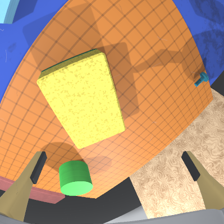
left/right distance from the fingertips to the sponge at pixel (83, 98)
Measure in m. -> Left 0.030 m
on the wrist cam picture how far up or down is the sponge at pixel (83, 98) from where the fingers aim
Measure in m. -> Up 0.015 m
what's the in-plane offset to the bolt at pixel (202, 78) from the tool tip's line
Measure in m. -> Right 0.169 m; up 0.034 m
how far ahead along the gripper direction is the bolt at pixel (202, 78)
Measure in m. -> Around 0.145 m
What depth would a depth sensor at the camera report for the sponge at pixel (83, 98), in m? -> Around 0.144 m
